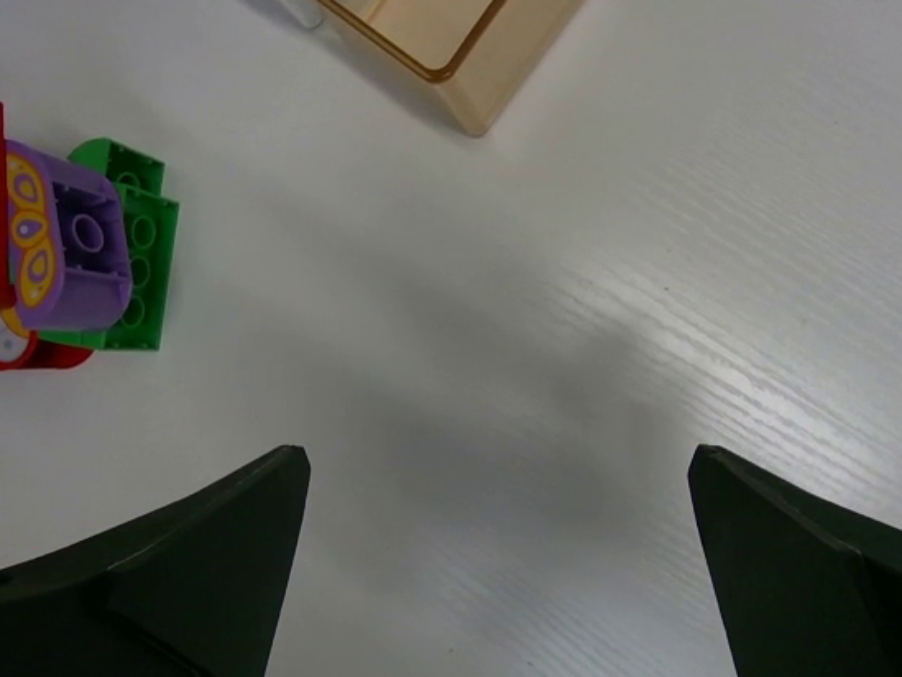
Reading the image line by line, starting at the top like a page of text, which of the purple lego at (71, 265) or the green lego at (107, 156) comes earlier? the green lego
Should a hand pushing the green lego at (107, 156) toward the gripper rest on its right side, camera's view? no
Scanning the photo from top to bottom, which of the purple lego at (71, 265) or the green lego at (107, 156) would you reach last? the purple lego
